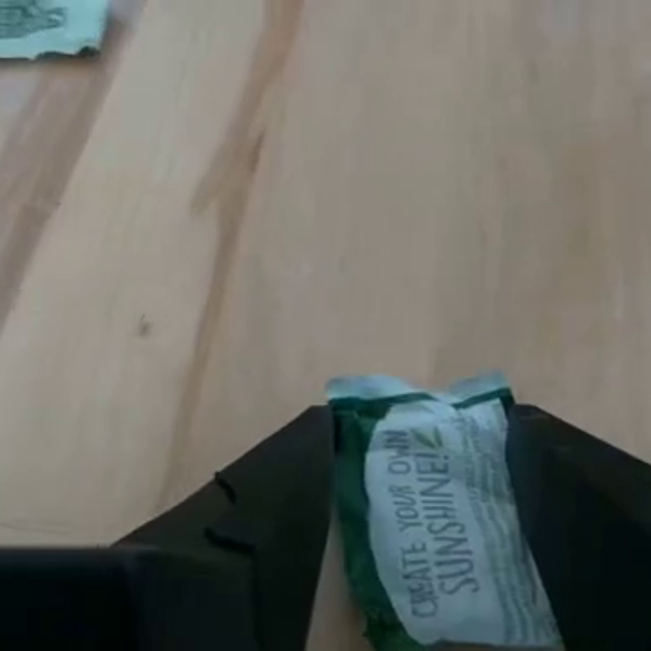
wrist-cam gripper alignment to the green-and-white Stevia sachet at (436, 516): right 0.001 m, down 0.008 m
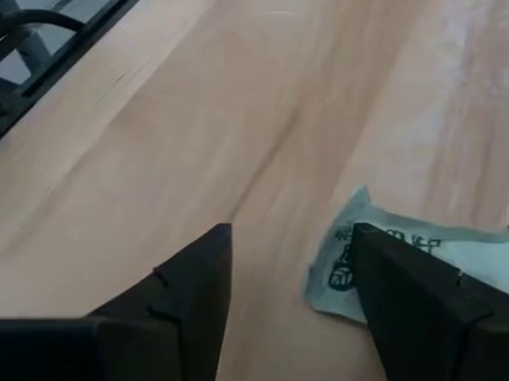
wrist-cam gripper alignment to the pale green sachet at (480, 259): right 0.049 m, down 0.002 m
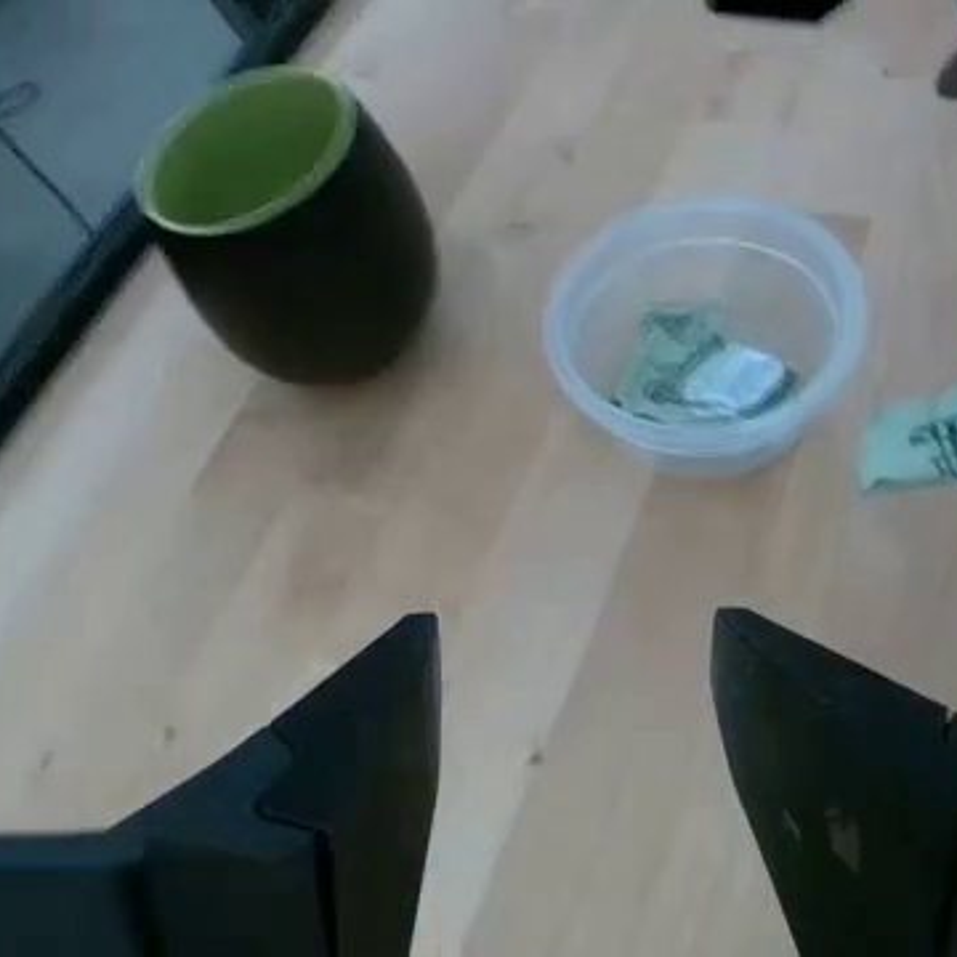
wrist-cam gripper alignment to the dark green mug at (288, 219): left 0.080 m, up 0.041 m
